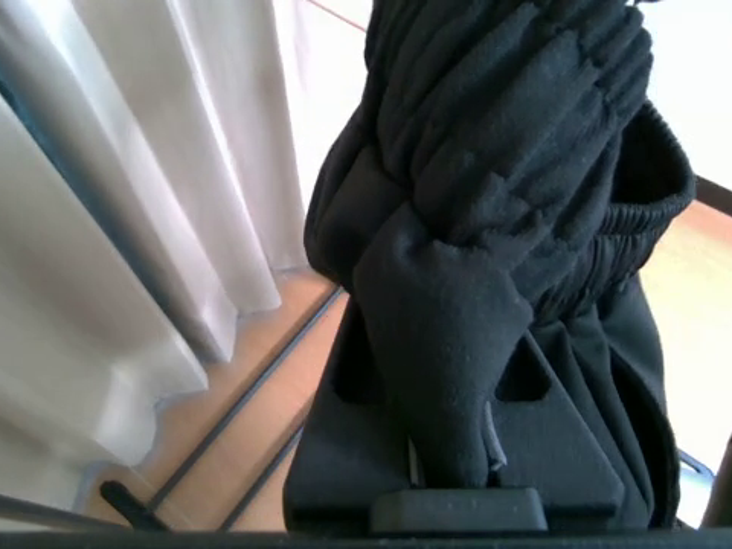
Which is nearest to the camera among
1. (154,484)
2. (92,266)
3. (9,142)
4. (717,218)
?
(9,142)

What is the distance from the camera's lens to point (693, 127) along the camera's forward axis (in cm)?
143.3

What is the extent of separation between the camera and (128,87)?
0.66 metres

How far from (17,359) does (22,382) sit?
0.05 m

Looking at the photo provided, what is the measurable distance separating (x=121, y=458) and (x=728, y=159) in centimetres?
183.1

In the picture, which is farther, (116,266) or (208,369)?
(208,369)

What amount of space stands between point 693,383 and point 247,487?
1.16m

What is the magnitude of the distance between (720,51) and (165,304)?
148.6cm

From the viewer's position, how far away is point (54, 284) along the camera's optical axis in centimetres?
78.3

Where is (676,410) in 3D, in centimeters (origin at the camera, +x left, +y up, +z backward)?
(-78.8, -34.7, -122.2)

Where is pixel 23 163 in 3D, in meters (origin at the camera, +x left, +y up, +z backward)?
(0.425, 0.138, -0.632)

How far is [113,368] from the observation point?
990mm

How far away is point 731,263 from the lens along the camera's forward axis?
4.853ft

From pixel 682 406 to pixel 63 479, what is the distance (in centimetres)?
146.1

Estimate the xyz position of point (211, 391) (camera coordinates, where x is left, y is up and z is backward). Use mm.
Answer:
(398, -302, -1303)

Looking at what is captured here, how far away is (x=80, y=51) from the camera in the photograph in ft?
1.92

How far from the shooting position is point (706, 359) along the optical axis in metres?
1.31

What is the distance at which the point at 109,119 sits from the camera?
662mm

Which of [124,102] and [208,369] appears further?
[208,369]

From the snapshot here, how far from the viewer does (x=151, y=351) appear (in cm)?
104.9

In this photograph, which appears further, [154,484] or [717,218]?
[717,218]

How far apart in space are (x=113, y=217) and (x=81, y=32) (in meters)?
0.28

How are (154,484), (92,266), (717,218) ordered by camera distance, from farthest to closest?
1. (717,218)
2. (154,484)
3. (92,266)
